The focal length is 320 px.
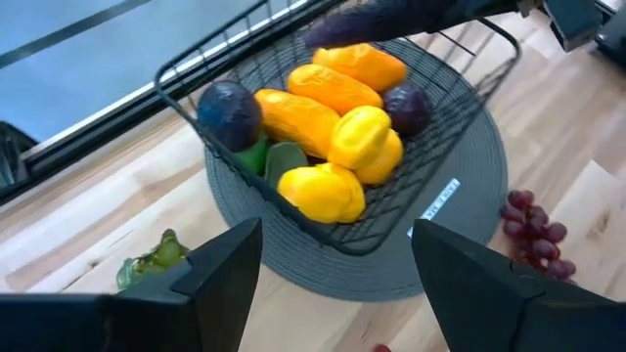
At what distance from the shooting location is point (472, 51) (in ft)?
1.546

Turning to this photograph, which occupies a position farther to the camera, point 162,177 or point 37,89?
point 37,89

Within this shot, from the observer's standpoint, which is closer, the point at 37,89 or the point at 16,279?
the point at 16,279

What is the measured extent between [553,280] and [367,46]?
353mm

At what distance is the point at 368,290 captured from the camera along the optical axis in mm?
321

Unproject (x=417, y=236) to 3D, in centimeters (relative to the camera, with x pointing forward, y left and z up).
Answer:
(10.4, -3.3, -1.9)

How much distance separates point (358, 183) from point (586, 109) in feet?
1.287

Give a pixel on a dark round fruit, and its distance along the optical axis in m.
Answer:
(227,111), 0.270 m

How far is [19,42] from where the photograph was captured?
1.364 metres

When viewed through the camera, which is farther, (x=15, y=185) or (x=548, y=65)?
(x=548, y=65)

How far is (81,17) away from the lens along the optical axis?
4.761ft

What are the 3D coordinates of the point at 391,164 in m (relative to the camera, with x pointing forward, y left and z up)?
(0.337, -0.081, 0.015)

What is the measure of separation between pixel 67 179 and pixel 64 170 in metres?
0.012

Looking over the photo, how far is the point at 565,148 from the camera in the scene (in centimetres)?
41.9

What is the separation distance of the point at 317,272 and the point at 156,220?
17.6 centimetres

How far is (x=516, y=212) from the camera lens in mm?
352

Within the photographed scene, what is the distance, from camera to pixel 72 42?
1.392 meters

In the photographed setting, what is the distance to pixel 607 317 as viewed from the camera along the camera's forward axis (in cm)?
4.4
